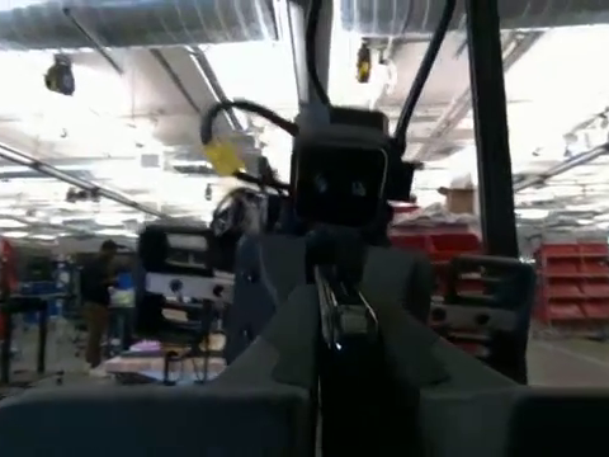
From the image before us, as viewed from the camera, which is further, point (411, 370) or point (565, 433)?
point (411, 370)

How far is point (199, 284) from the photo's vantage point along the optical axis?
7.78 inches

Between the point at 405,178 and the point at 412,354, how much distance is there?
0.150 m

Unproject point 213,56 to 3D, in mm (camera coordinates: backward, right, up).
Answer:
(-2992, -661, 1251)

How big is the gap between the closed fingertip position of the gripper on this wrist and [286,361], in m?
0.046

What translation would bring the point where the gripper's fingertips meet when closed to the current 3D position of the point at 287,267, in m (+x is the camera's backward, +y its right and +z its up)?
(-0.061, -0.016, 0.004)

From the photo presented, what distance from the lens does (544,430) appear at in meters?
0.036

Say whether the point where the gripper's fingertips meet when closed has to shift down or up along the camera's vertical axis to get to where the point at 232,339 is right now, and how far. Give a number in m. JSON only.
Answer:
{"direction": "down", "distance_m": 0.029}

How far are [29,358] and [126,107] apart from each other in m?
2.522

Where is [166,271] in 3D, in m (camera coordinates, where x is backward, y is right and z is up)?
(-0.198, -0.066, -0.021)

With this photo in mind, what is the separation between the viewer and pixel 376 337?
3.18 inches

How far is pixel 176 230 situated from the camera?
19.6 cm

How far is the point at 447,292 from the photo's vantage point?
0.197m

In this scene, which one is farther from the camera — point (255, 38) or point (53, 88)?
point (53, 88)

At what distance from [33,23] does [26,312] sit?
270.7cm

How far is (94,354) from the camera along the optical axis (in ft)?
13.127

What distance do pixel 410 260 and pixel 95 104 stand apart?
407.0cm

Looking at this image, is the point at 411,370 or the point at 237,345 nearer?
the point at 411,370

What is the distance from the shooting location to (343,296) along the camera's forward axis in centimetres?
9.5

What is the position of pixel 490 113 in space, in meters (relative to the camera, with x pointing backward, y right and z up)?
(-0.536, 0.241, 0.149)

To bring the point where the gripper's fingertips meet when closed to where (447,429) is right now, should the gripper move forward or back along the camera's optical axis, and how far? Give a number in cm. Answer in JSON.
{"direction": "back", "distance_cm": 5.4}

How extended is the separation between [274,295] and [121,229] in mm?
5073

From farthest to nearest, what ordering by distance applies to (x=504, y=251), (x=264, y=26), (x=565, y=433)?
1. (x=264, y=26)
2. (x=504, y=251)
3. (x=565, y=433)

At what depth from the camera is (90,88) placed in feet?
11.085

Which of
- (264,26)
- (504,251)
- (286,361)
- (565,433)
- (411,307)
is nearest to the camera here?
(565,433)

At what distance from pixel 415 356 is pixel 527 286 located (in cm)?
14.8

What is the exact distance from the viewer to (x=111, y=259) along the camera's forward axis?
4235 mm
